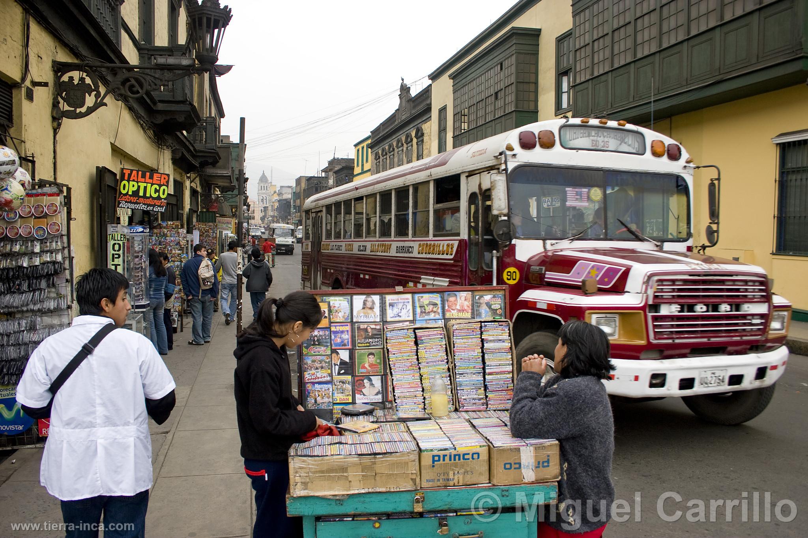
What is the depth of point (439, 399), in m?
3.680
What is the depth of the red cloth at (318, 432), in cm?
316.6
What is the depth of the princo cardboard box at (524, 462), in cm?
293.2
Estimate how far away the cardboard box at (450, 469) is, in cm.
294.1
